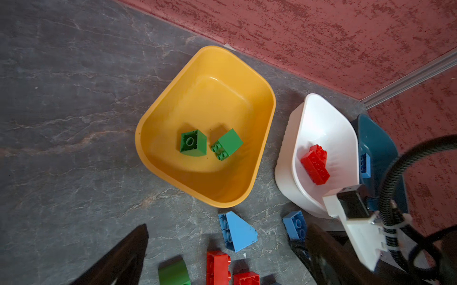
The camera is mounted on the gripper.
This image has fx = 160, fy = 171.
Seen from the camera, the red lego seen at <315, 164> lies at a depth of 36 centimetres.
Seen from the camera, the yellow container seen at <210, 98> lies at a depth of 32 centimetres.
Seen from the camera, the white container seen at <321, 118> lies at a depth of 41 centimetres.
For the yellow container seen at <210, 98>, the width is 16 centimetres.
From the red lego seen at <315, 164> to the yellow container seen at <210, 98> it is 27 centimetres.
